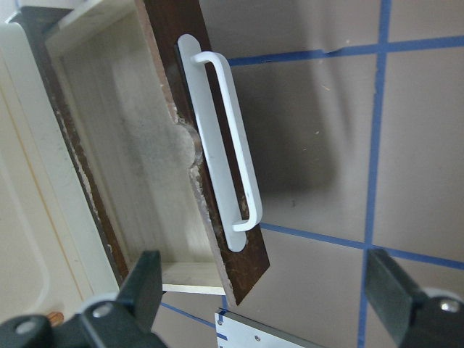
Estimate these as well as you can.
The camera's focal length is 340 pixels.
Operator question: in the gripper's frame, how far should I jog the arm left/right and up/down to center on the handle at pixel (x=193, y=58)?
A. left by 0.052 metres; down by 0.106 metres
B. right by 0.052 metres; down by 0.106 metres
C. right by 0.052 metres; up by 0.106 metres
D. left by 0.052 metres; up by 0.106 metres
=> D. left by 0.052 metres; up by 0.106 metres
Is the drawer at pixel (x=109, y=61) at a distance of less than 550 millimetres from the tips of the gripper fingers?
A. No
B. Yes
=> B. Yes
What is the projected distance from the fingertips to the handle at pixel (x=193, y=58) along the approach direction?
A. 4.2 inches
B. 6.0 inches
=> B. 6.0 inches
